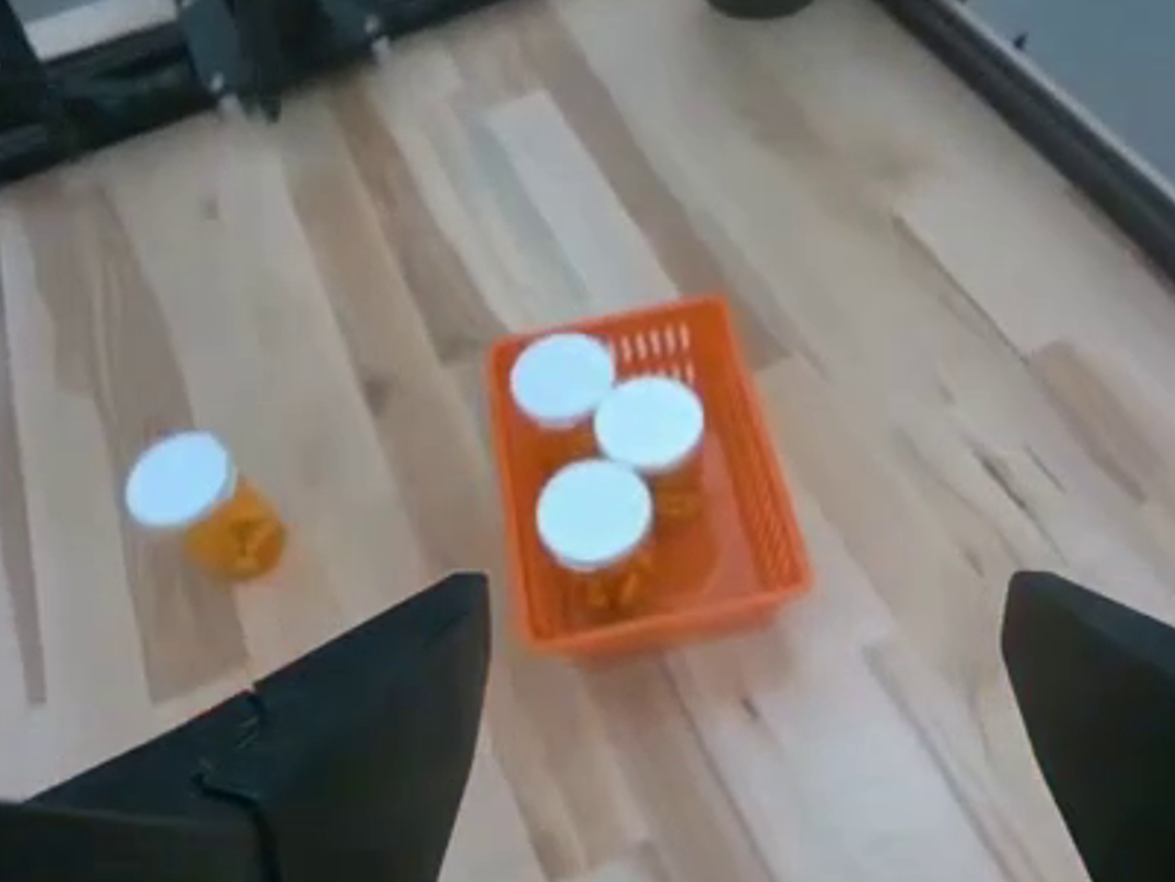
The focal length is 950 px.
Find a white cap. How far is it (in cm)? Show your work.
Position in the image: (593, 499)
Edges: (537, 515), (651, 515)
Size in pixels = 651 - 537 = 114 px
True size ≈ 4.5 cm
Depth = focal length * true size / size in pixels = 950 * 4.5 / 114 = 37.5 cm
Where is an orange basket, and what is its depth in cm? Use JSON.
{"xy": [731, 561], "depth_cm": 42.7}
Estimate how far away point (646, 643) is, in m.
0.39
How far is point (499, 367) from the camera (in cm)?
42.9
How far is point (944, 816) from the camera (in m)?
0.36
